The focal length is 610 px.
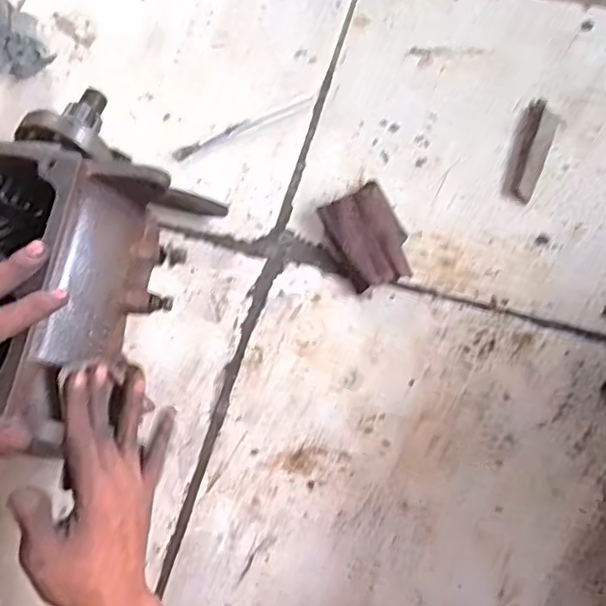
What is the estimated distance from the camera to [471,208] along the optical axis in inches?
24.98

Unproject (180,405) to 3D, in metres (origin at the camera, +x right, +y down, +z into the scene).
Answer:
(-0.117, 0.098, 0.584)

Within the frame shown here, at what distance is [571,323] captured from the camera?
0.586 meters

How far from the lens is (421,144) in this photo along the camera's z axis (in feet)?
2.168

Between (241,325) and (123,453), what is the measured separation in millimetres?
204

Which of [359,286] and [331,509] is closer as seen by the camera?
[331,509]

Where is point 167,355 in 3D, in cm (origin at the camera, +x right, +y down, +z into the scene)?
(-13.3, 5.2, 60.1)

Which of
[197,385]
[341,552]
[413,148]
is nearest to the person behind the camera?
[341,552]

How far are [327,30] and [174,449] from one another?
503 mm

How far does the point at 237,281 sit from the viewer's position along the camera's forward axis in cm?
62.3

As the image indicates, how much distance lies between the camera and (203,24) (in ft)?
2.402

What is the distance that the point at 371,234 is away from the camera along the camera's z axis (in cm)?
60.7

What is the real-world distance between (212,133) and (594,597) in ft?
1.906

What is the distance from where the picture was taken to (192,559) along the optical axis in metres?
0.540

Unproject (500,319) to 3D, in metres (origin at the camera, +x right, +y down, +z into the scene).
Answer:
(0.192, 0.016, 0.594)

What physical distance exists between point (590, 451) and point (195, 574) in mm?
368

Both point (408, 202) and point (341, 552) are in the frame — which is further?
point (408, 202)

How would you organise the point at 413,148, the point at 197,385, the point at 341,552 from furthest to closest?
the point at 413,148, the point at 197,385, the point at 341,552

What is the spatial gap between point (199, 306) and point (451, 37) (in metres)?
0.423

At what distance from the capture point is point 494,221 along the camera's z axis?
627 mm

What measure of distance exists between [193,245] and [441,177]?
272mm

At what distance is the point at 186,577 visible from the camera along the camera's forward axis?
1.754ft

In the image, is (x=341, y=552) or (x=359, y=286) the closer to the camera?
(x=341, y=552)
